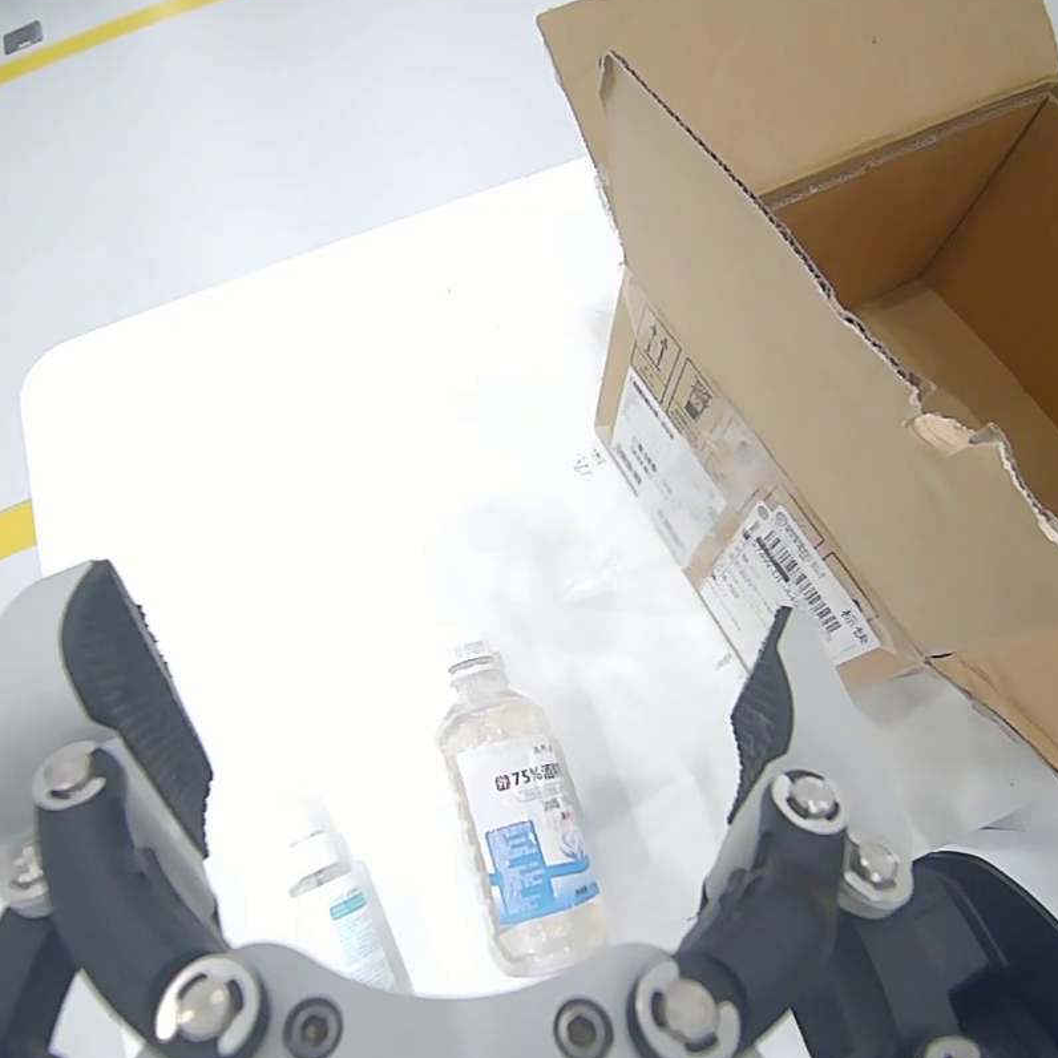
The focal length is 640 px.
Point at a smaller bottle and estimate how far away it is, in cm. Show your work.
Location: (339, 929)
Opposite edges: (295, 914), (373, 896)
Span in the image = √((373 - 295)² + (914 - 896)²) = 80 px
Physical span ≈ 4.5 cm
Depth = focal length × physical span / span in the image = 640 × 4.5 / 80 = 36.0 cm
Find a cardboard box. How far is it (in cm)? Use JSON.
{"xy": [1013, 330], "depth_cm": 43.4}
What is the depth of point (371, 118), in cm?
156.4
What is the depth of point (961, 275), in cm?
45.0
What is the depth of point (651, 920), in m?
0.370
